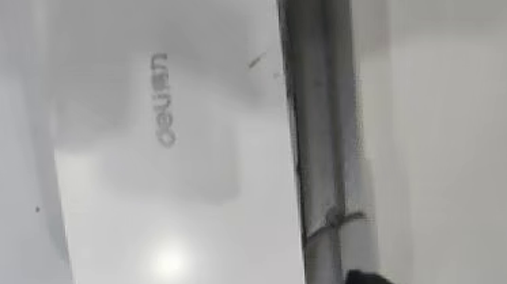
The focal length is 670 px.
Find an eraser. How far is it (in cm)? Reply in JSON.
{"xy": [171, 150], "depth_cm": 16.8}
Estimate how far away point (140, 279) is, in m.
0.176
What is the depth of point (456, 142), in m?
0.198
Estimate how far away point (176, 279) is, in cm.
17.5
